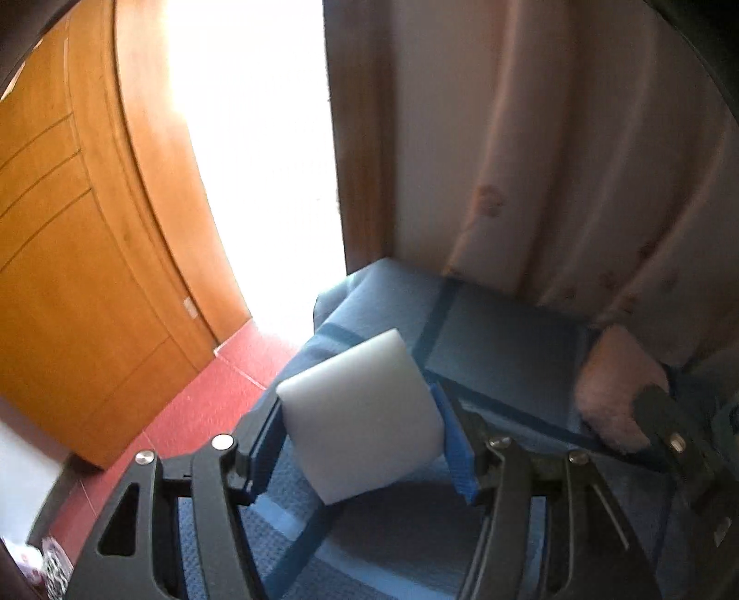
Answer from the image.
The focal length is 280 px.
[INFO] pixel (160, 422) depth: 89.5 cm
[INFO] pixel (195, 126) depth from viewpoint: 63.3 cm
[INFO] distance from camera to pixel (505, 247): 17.2 cm
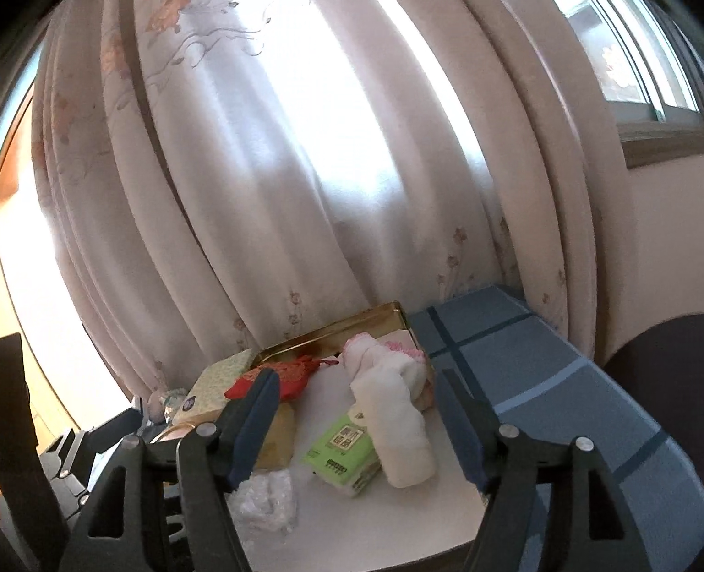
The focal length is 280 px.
[INFO] pixel (332, 169) depth: 33.2 cm
[INFO] pixel (448, 187) depth from viewpoint: 32.2 cm
[INFO] distance from camera to pixel (316, 251): 35.6 cm
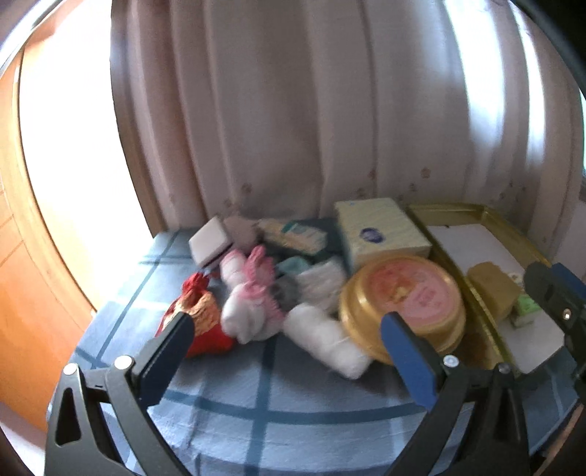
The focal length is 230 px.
[INFO] pixel (268, 99) depth: 26.0 cm
[INFO] pixel (348, 295) depth from viewpoint: 18.2 cm
[INFO] distance from camera to pixel (212, 234): 28.9 cm
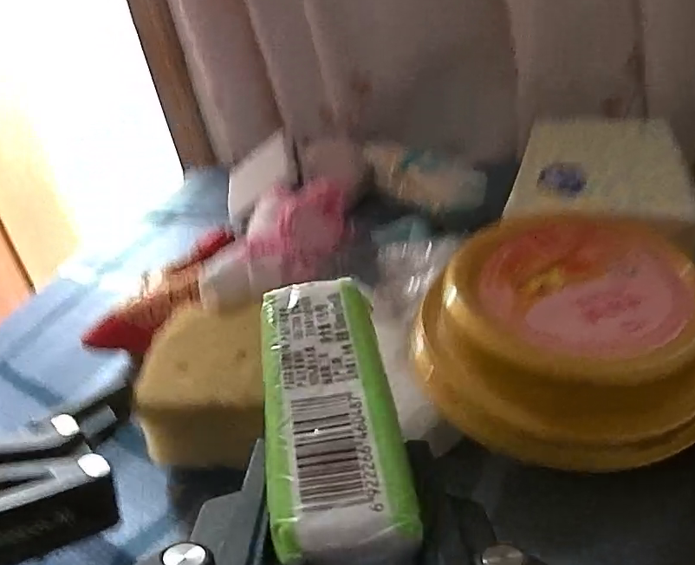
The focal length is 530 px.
[INFO] pixel (263, 478) depth: 10.1 cm
[INFO] pixel (23, 204) depth from viewpoint: 114.1 cm
[INFO] distance from camera to pixel (527, 541): 15.2 cm
